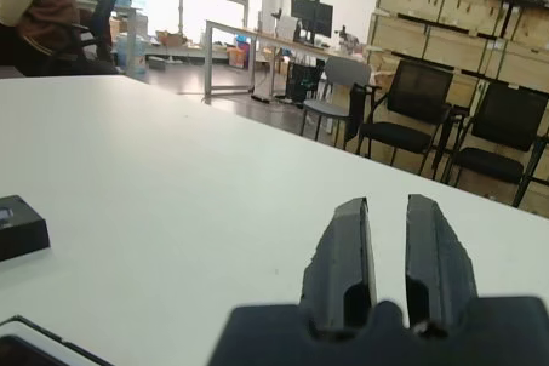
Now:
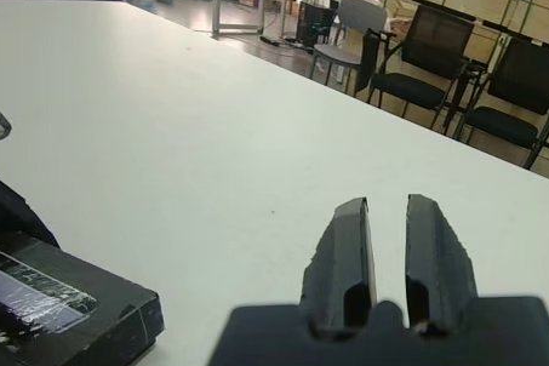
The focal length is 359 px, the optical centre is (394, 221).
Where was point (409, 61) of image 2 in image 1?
[394, 110]
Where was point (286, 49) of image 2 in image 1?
[276, 105]
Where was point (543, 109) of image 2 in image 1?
[526, 146]
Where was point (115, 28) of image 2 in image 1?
[112, 99]
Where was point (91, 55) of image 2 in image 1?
[89, 126]
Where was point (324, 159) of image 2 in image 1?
[317, 212]
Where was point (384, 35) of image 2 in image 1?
[370, 88]
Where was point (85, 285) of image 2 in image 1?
moved
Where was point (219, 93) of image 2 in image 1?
[214, 155]
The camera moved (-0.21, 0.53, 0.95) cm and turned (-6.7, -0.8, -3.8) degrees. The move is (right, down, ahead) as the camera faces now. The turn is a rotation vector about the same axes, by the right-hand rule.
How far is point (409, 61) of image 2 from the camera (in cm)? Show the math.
Same point in image 1: (394, 110)
Lens distortion: small
Corrected for the turn = (394, 110) rotated by (6.7, 0.8, 3.8) degrees = (408, 62)
Shift in x = 408 - 409 = -1 px, too small to triangulate
Depth by eye ≈ 264.5 cm
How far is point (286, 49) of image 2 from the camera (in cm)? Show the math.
Same point in image 1: (276, 105)
Lens distortion: small
Corrected for the turn = (276, 105) rotated by (6.7, 0.8, 3.8) degrees = (286, 49)
Shift in x = 286 - 286 = 0 px, too small to triangulate
Depth by eye ≈ 362.7 cm
